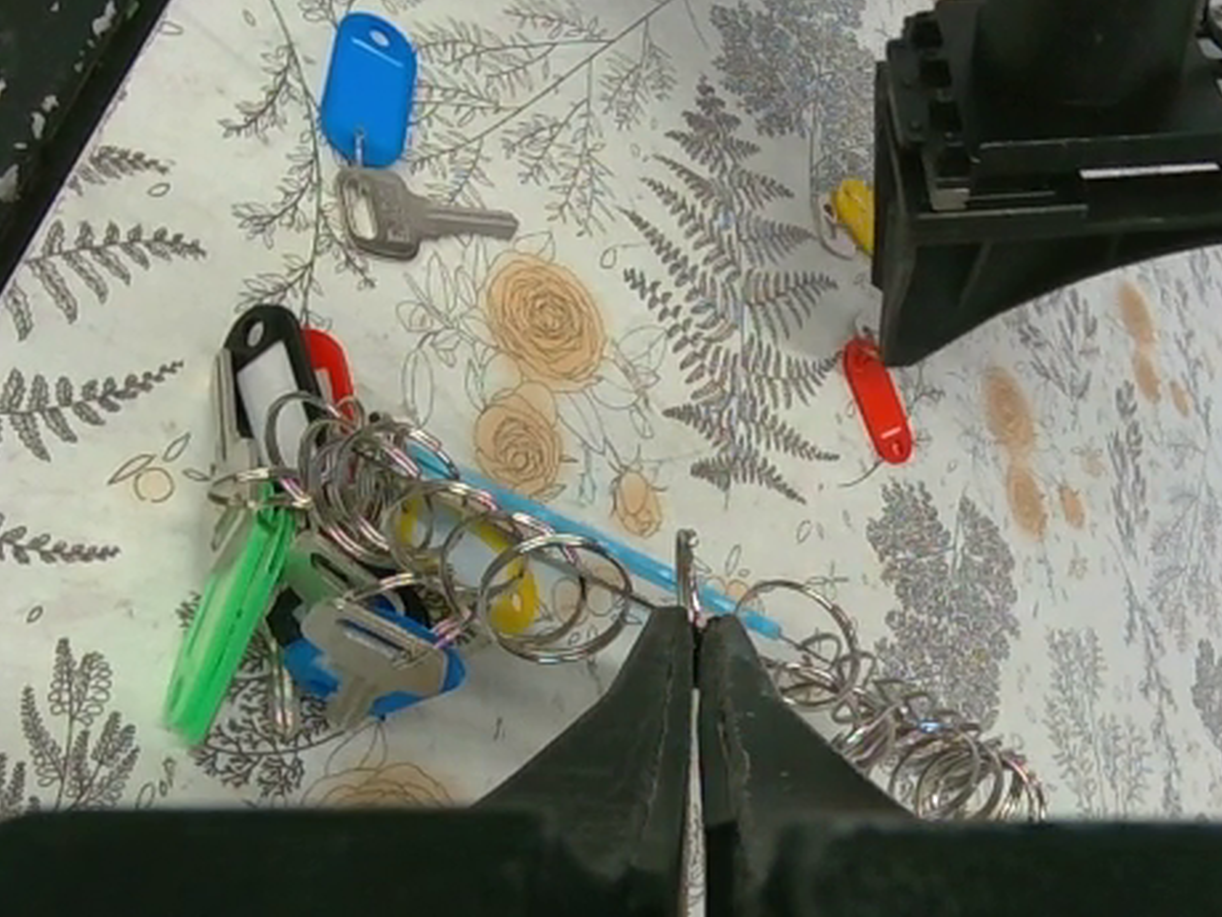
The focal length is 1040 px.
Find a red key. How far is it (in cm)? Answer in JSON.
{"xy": [862, 360], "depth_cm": 38.0}
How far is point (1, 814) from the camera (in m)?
0.176
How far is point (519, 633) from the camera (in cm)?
24.6
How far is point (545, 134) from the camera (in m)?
0.307
